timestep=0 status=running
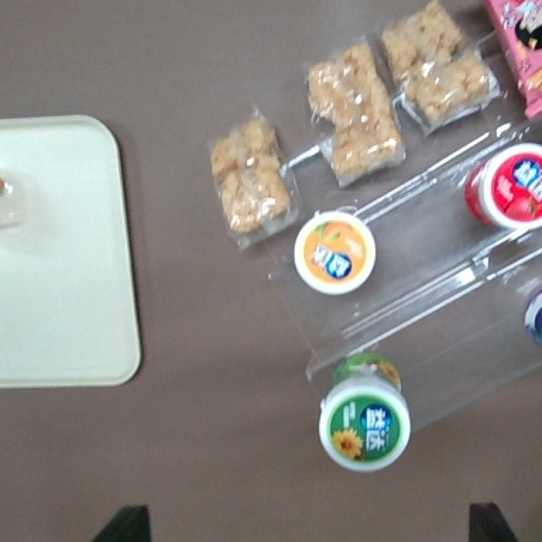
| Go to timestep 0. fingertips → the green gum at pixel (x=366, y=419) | 17.0 centimeters |
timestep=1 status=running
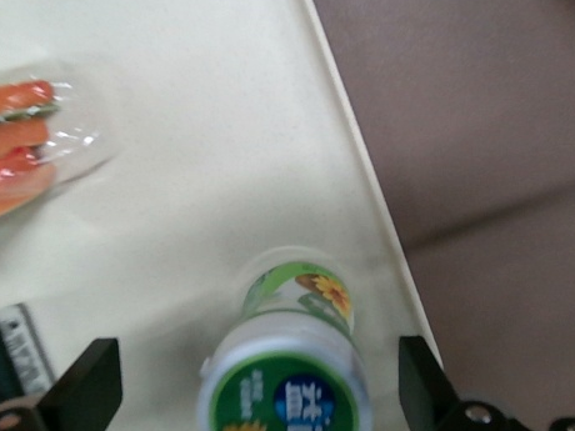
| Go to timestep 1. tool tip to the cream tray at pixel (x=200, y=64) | 12.5 centimeters |
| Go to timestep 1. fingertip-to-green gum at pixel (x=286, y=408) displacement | right by 0.8 centimeters, down by 1.5 centimeters, back by 1.3 centimeters |
